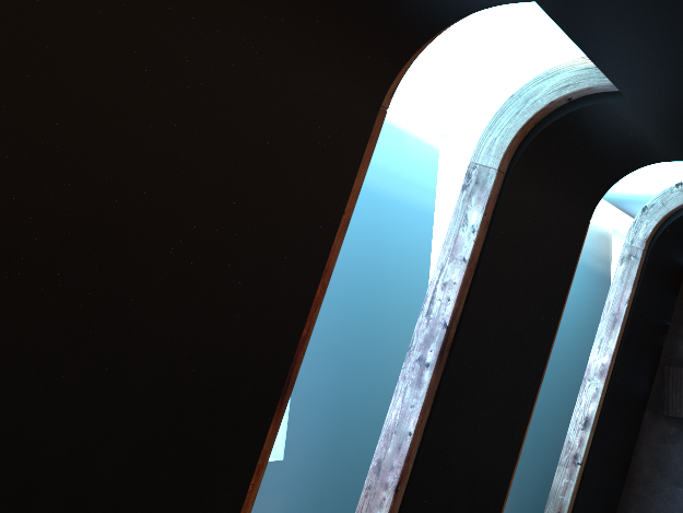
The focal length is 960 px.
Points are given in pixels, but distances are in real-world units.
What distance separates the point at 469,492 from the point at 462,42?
2.69m

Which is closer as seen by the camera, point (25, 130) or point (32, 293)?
point (25, 130)

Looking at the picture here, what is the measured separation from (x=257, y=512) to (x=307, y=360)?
2.75 feet

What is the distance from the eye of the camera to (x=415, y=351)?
519 cm

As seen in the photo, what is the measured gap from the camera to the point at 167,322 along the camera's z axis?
3244 millimetres

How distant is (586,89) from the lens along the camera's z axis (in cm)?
487

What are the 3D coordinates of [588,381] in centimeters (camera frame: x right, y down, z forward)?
(202, 101, 802)

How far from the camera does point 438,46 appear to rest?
5963mm

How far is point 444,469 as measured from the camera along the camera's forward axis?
554cm

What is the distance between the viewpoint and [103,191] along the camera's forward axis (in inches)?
111

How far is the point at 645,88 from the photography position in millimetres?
4584

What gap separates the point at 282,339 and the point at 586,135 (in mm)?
2473

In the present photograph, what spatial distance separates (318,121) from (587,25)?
1199mm

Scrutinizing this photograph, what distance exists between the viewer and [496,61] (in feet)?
20.2

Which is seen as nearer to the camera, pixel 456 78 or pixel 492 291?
pixel 492 291

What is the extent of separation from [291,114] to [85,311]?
0.98 meters

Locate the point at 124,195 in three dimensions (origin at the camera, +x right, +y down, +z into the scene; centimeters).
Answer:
(-64, -18, 289)

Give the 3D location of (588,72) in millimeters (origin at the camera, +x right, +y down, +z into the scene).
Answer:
(1289, -941, 4862)

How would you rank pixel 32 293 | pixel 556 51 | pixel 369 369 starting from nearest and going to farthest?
pixel 32 293 < pixel 556 51 < pixel 369 369

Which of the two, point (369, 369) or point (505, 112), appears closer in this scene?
point (505, 112)

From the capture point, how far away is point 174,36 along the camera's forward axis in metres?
2.84

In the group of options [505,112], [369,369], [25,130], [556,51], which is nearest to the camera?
[25,130]

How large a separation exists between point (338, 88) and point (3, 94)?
143cm
